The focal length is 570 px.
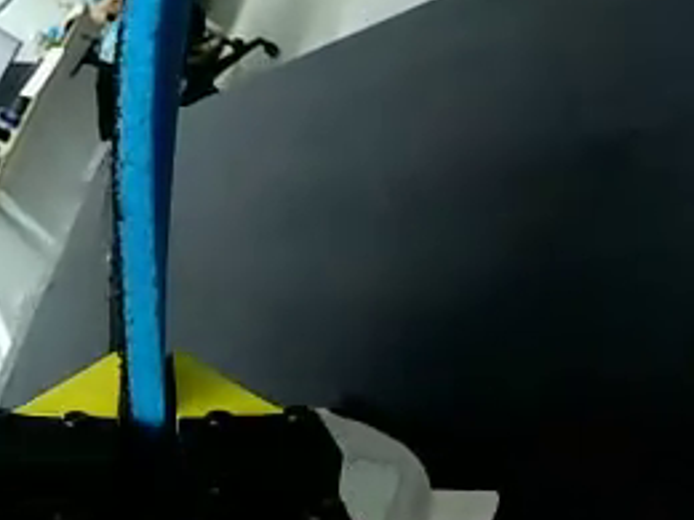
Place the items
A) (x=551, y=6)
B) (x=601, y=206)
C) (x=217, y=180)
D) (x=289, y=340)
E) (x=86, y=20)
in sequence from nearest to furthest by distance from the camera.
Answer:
(x=601, y=206), (x=551, y=6), (x=289, y=340), (x=217, y=180), (x=86, y=20)

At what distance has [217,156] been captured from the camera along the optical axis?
556 millimetres

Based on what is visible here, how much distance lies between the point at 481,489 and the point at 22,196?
8.144ft

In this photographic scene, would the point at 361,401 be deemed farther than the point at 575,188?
Yes

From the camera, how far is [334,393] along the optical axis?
1.070 ft

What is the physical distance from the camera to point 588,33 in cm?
28.4

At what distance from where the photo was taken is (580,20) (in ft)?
0.954

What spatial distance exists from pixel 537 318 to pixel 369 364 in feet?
0.334

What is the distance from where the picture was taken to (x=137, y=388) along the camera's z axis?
9.0cm

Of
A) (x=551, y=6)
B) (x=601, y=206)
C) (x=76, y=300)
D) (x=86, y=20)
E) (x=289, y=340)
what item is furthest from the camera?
(x=86, y=20)

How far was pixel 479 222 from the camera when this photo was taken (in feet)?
0.998

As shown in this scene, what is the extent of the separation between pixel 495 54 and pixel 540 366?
0.192 m

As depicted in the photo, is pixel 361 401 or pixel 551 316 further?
pixel 361 401

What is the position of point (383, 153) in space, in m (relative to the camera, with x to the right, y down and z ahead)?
(0.026, -0.071, 0.382)

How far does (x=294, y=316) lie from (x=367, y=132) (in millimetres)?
139

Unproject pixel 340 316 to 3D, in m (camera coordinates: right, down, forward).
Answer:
(-0.003, 0.034, 0.351)

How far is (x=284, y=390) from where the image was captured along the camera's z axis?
35.3cm

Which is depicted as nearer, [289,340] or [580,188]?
[580,188]

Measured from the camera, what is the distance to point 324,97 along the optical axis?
0.459 m

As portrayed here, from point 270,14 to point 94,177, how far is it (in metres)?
1.955

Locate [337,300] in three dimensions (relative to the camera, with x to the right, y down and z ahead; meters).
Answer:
(-0.005, 0.025, 0.358)

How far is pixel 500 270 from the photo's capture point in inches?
11.16

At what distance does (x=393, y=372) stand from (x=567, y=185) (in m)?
0.130
